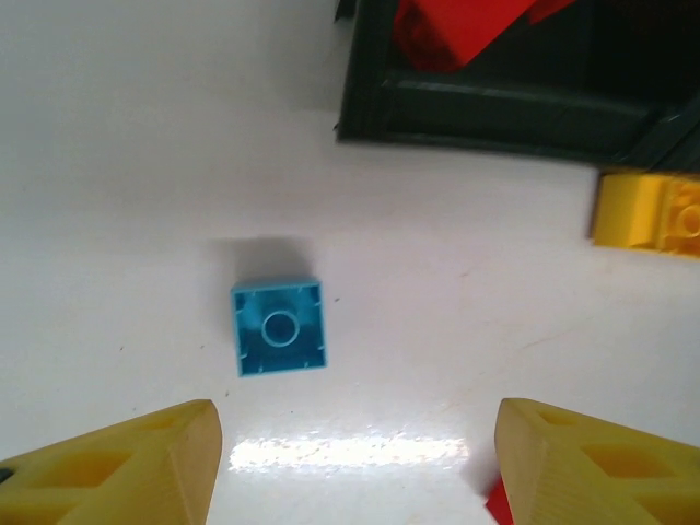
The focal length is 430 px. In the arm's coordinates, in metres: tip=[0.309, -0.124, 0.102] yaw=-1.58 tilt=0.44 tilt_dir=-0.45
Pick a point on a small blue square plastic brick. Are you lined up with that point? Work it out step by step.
Small blue square plastic brick: at (279, 328)
Where the gripper would land: (322, 349)
Offset right in the picture ≈ -0.015 m
Offset up in the picture ≈ 0.009 m
Picture right, in the arm's axes = (cos(yaw), sin(yaw)) = (cos(-1.58), sin(-1.58)) = (-0.009, -1.000)
Picture up, in the arm's axes = (-sin(yaw), cos(yaw)) = (1.000, -0.009)
Move = offset right × picture right + offset up × picture up = -0.015 × (-0.009, -1.000) + 0.009 × (1.000, -0.009) = (0.009, 0.015) m
Target = tip + move = (0.309, -0.124) + (0.009, 0.015) = (0.318, -0.109) m
Length of the move = √(0.009² + 0.015²) = 0.017 m
Lined up (within 0.02 m)? 0.017 < 0.02, so yes
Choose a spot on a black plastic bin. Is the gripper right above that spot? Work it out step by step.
Black plastic bin: at (492, 104)
Where the gripper would land: (322, 349)
Offset right in the picture ≈ 0.053 m
Offset up in the picture ≈ 0.082 m
Picture right, in the arm's axes = (cos(yaw), sin(yaw)) = (cos(-1.58), sin(-1.58)) = (-0.009, -1.000)
Picture up, in the arm's axes = (-sin(yaw), cos(yaw)) = (1.000, -0.009)
Move = offset right × picture right + offset up × picture up = 0.053 × (-0.009, -1.000) + 0.082 × (1.000, -0.009) = (0.082, -0.054) m
Target = tip + move = (0.309, -0.124) + (0.082, -0.054) = (0.391, -0.178) m
Length of the move = √(0.082² + (-0.054)²) = 0.098 m
Lined up (within 0.02 m)? 0.098 ≥ 0.02, so no
